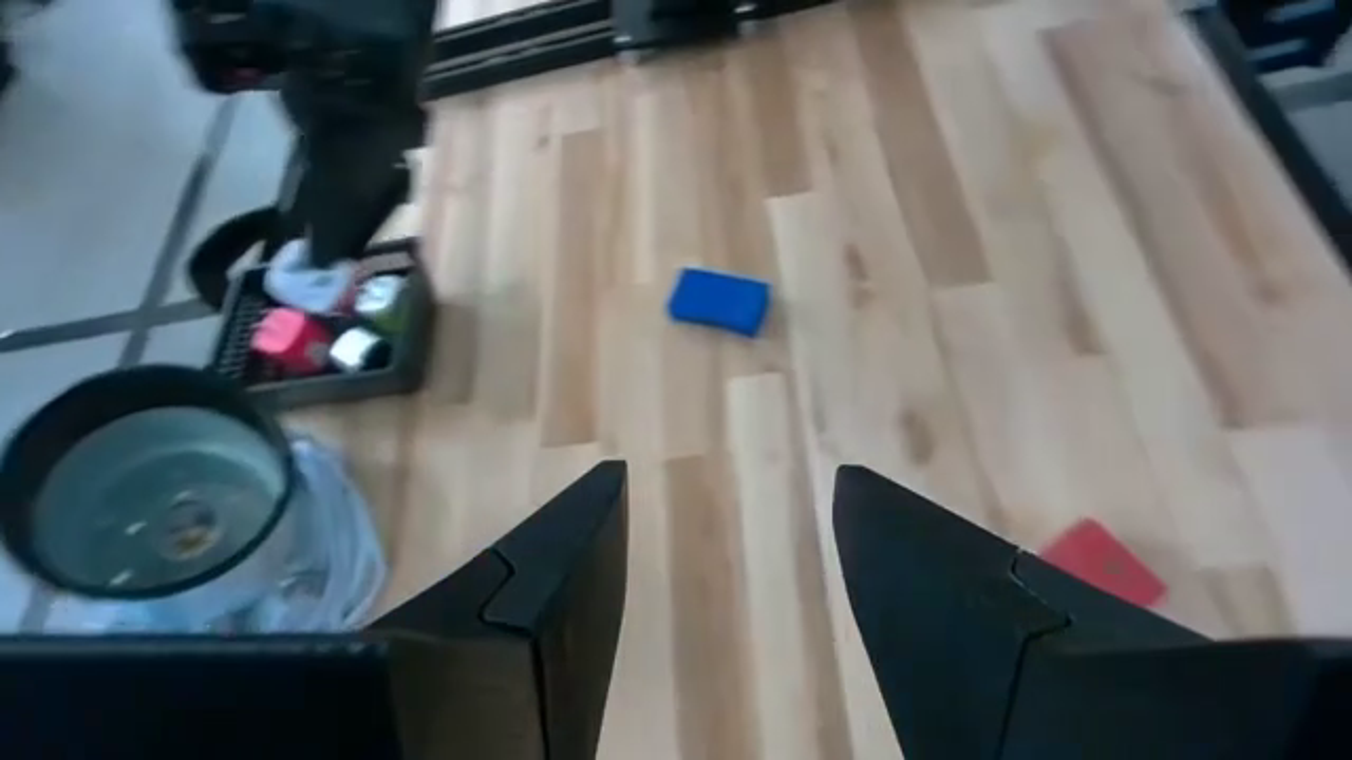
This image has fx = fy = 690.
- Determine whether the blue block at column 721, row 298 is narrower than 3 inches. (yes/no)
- Yes.
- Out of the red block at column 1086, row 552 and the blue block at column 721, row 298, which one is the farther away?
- The blue block.
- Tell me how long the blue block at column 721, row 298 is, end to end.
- 2.5 inches.
